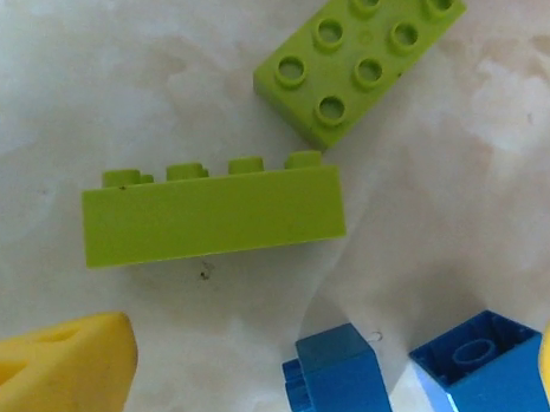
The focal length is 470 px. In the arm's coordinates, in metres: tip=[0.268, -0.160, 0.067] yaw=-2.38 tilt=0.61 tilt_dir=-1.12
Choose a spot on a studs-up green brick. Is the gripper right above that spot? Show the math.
Studs-up green brick: pixel (343, 59)
Where the gripper would land: (301, 296)
Offset right in the picture ≈ 0.008 m
Offset up in the picture ≈ 0.071 m
Picture right, in the arm's axes = (cos(yaw), sin(yaw)) = (cos(-2.38), sin(-2.38)) = (-0.724, -0.690)
Picture up, in the arm's axes = (-sin(yaw), cos(yaw)) = (0.690, -0.724)
Move = offset right × picture right + offset up × picture up = 0.008 × (-0.724, -0.690) + 0.071 × (0.690, -0.724) = (0.043, -0.057) m
Target = tip + move = (0.268, -0.160) + (0.043, -0.057) = (0.311, -0.217) m
Length of the move = √(0.043² + (-0.057)²) = 0.071 m
Lined up (within 0.02 m)? 0.071 ≥ 0.02, so no
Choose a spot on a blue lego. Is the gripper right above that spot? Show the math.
Blue lego: pixel (335, 384)
Where the gripper would land: (301, 296)
Offset right in the picture ≈ 0.005 m
Offset up in the picture ≈ -0.017 m
Picture right, in the arm's axes = (cos(yaw), sin(yaw)) = (cos(-2.38), sin(-2.38)) = (-0.724, -0.690)
Picture up, in the arm's axes = (-sin(yaw), cos(yaw)) = (0.690, -0.724)
Move = offset right × picture right + offset up × picture up = 0.005 × (-0.724, -0.690) + (-0.017) × (0.690, -0.724) = (-0.015, 0.009) m
Target = tip + move = (0.268, -0.160) + (-0.015, 0.009) = (0.253, -0.151) m
Length of the move = √((-0.015)² + 0.009²) = 0.017 m
Lined up (within 0.02 m)? 0.017 < 0.02, so yes
